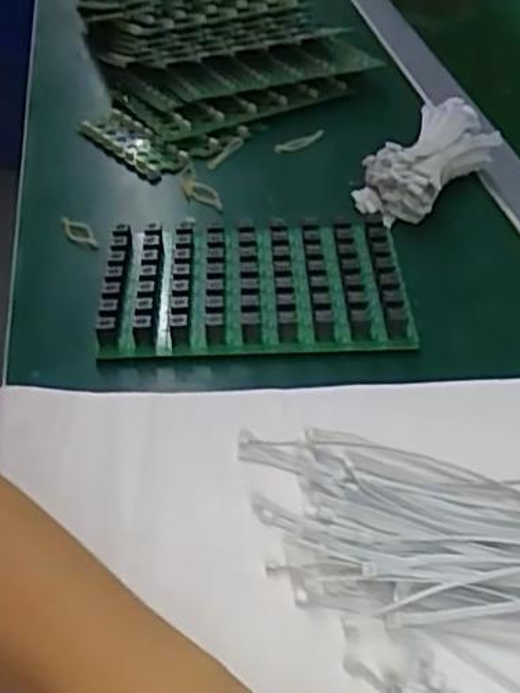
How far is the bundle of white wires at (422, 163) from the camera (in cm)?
55.0
